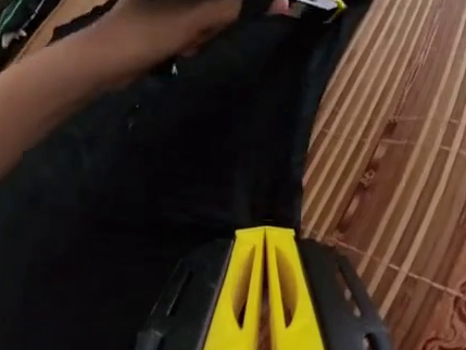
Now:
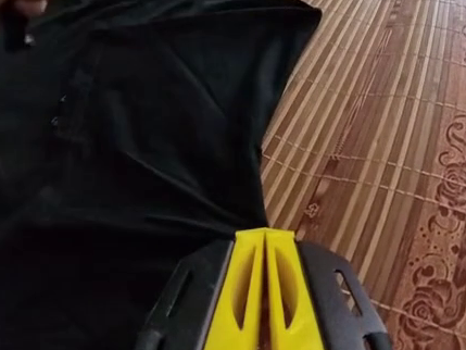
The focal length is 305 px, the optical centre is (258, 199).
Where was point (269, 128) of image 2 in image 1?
[325, 102]
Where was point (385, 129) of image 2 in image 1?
[447, 86]
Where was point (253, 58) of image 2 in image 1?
[309, 32]
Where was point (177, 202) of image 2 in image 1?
[236, 179]
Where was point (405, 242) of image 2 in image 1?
out of view
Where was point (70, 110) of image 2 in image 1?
[147, 106]
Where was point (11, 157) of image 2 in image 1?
[101, 152]
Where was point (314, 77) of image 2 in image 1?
[371, 42]
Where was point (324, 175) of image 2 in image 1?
[381, 140]
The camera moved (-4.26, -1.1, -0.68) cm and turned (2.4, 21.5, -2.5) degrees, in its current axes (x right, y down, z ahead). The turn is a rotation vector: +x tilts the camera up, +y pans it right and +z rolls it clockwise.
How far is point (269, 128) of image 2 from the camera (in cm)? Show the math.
In image 1: (325, 102)
Lens distortion: small
Without the rotation = (325, 102) rotated by (-2.4, -21.5, 2.5) degrees = (213, 118)
Shift in x = 213 - 269 = -56 px
Pixels from centre = 213 - 258 = -45 px
Depth = (focal length * move right - pixels from centre * move ahead) / shift = (305 * (-4.26) - (-45) * (-0.68)) / (-56) = (-1299.3 - 30.6) / (-56) = -1329.9 / (-56) = 23.7 cm
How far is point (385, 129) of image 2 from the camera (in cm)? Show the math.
In image 1: (447, 86)
Lens distortion: too large to triangulate
Estimated depth: about 23.2 cm
